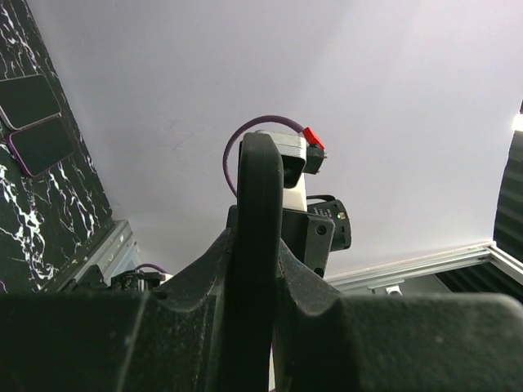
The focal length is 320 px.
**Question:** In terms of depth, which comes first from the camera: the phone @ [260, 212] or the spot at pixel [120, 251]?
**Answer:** Pretty sure it's the phone @ [260, 212].

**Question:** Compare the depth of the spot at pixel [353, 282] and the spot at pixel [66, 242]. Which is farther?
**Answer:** The spot at pixel [353, 282], I'd say.

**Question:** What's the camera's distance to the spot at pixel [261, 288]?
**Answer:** Around 94 millimetres.

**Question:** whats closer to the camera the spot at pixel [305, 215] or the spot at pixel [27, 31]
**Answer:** It looks like the spot at pixel [305, 215] is nearer.

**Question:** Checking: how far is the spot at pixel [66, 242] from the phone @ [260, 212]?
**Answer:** I get 565 millimetres.

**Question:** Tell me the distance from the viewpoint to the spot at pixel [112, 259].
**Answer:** Estimated at 702 millimetres.

